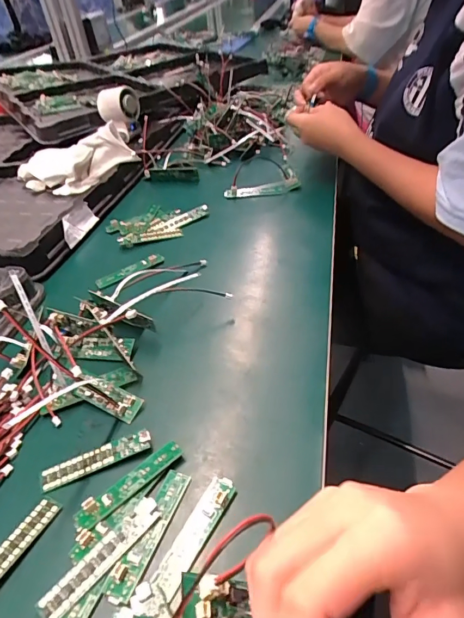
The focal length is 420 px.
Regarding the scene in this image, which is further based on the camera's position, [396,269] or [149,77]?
[149,77]

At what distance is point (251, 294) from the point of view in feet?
1.472

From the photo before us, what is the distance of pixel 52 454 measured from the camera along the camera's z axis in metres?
0.328

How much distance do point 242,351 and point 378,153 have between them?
0.329m

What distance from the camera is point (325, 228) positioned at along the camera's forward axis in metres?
0.542

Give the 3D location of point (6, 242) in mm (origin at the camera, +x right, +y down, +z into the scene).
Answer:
(-304, -90, 563)

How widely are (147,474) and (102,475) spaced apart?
0.035 m

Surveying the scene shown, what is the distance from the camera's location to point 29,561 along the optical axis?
27.2 cm

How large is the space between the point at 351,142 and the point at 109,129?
0.369 m

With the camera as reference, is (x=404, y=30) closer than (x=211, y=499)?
No

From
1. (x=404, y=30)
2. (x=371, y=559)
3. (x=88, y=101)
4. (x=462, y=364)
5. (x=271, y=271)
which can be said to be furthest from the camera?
(x=404, y=30)

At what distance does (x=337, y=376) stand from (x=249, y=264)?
72.2 cm

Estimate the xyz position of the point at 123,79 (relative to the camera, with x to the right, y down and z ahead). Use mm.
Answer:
(-249, -525, 954)

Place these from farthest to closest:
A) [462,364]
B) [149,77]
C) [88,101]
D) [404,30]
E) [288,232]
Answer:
[404,30] > [149,77] > [88,101] > [462,364] > [288,232]

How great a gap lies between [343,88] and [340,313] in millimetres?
369

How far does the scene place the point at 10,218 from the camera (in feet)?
2.054

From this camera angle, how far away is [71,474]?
1.018 feet

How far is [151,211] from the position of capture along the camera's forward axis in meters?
0.591

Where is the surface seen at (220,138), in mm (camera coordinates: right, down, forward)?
(-18, -281, 686)

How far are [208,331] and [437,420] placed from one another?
35.25 inches

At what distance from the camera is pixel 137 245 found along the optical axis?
0.546 meters

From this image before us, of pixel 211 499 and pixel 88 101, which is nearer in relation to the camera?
pixel 211 499

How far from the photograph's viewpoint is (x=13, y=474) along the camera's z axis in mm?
318
